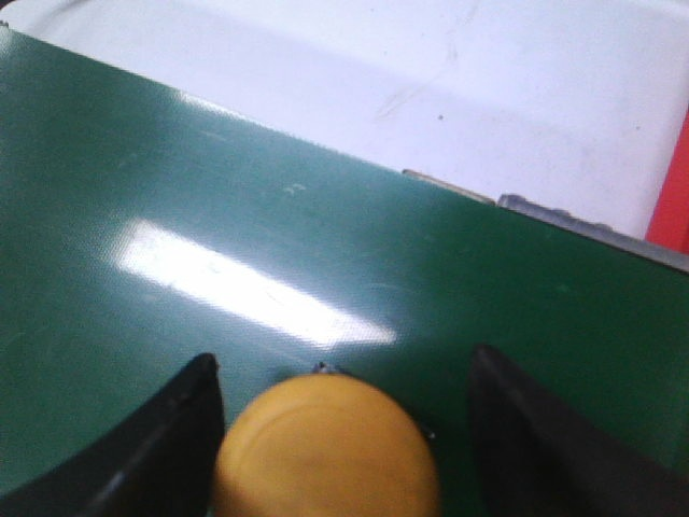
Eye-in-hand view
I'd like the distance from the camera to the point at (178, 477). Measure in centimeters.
8.9 centimeters.
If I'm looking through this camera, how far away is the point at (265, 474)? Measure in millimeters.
92 millimeters.
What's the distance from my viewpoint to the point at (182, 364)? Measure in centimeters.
16.7 centimeters.
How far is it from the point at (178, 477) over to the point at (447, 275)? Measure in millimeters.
104 millimeters.
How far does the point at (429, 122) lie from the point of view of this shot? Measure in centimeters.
25.6 centimeters.
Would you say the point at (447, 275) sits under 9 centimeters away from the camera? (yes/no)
No.
